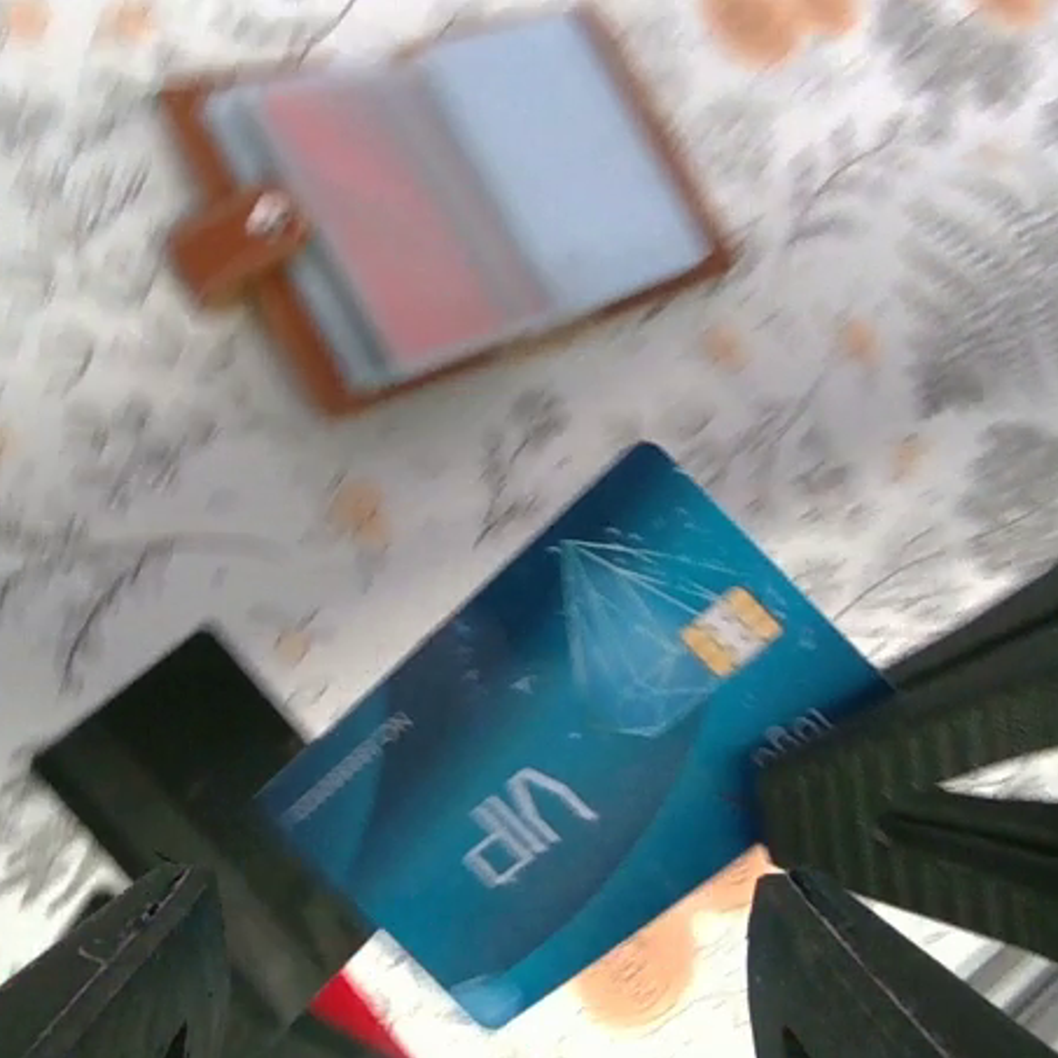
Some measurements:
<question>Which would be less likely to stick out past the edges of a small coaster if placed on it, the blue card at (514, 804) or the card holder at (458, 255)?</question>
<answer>the blue card</answer>
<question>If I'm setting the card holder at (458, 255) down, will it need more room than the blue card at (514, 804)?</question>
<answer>yes</answer>
